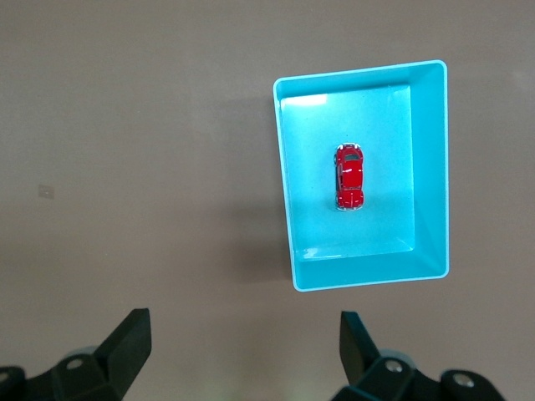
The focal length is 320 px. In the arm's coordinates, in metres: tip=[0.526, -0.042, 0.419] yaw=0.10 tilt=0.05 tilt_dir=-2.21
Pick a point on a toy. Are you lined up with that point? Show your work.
Toy: pixel (349, 177)
Where the gripper would land: (268, 200)
Error right in the picture ≈ 0.133 m
Error up in the picture ≈ 0.043 m
Picture right, in the arm's axes = (cos(yaw), sin(yaw)) = (cos(0.10), sin(0.10)) = (0.995, 0.100)
Picture up, in the arm's axes = (-sin(yaw), cos(yaw)) = (-0.100, 0.995)
Move = error right · picture right + error up · picture up = 0.133 · (0.995, 0.100) + 0.043 · (-0.100, 0.995) = (0.128, 0.056) m
Target = tip + move = (0.526, -0.042) + (0.128, 0.056) = (0.654, 0.014) m
Length of the move = √(0.128² + 0.056²) = 0.140 m
Lined up (within 0.02 m)? 0.140 ≥ 0.02, so no
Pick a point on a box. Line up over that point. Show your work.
Box: pixel (430, 167)
Where the gripper would land: (268, 200)
Error right in the picture ≈ 0.255 m
Error up in the picture ≈ 0.060 m
Picture right, in the arm's axes = (cos(yaw), sin(yaw)) = (cos(0.10), sin(0.10)) = (0.995, 0.100)
Picture up, in the arm's axes = (-sin(yaw), cos(yaw)) = (-0.100, 0.995)
Move = error right · picture right + error up · picture up = 0.255 · (0.995, 0.100) + 0.060 · (-0.100, 0.995) = (0.248, 0.085) m
Target = tip + move = (0.526, -0.042) + (0.248, 0.085) = (0.774, 0.043) m
Length of the move = √(0.248² + 0.085²) = 0.262 m
Lined up already (within 0.02 m)? 0.262 ≥ 0.02, so no
